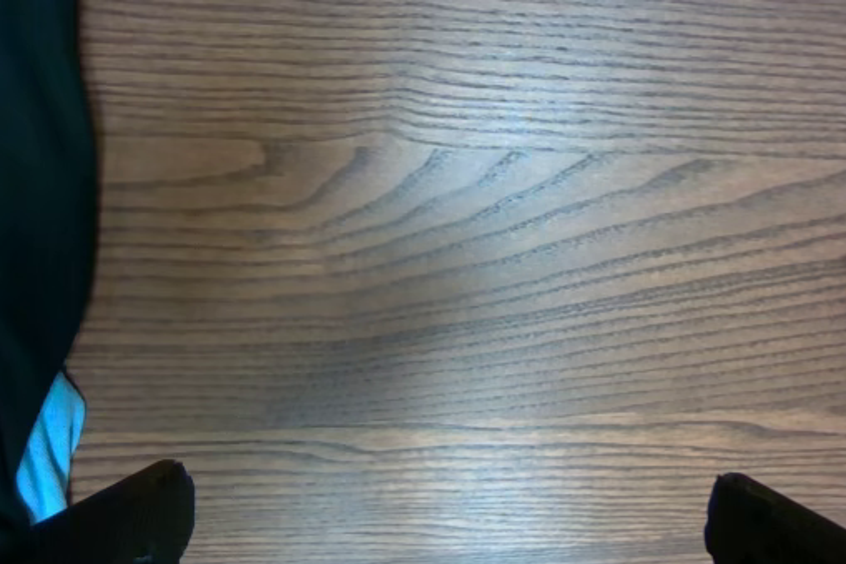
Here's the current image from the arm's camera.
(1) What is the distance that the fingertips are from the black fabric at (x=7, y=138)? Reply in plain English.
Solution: Straight-line range from the fingertips to the black fabric at (x=7, y=138): 7.8 inches.
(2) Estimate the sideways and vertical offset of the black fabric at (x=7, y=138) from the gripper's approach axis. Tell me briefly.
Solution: Move 6.0 inches to the left and 1.6 inches up.
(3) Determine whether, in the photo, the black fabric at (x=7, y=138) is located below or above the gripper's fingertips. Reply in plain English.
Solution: The black fabric at (x=7, y=138) appears above the gripper's fingertips in the photo.
